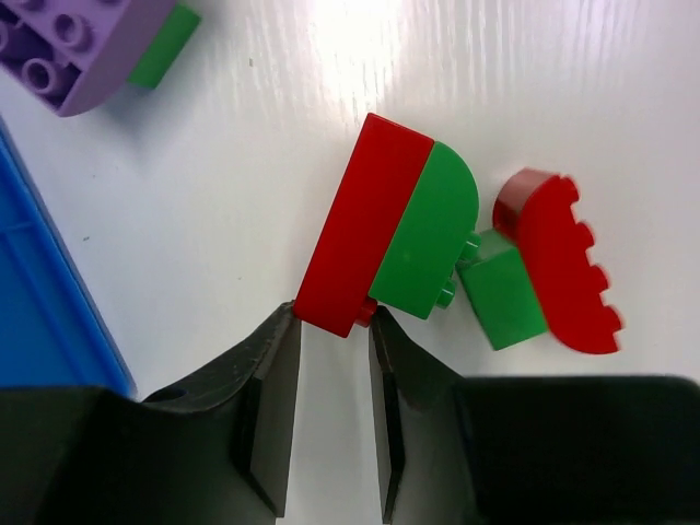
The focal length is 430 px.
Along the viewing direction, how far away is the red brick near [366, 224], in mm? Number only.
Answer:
123
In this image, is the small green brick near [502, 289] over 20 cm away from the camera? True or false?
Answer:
false
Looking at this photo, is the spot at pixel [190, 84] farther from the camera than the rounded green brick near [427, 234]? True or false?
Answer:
true
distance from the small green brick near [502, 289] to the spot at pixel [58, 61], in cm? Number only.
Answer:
15
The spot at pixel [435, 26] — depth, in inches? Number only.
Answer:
6
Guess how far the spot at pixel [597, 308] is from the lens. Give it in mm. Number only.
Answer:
138
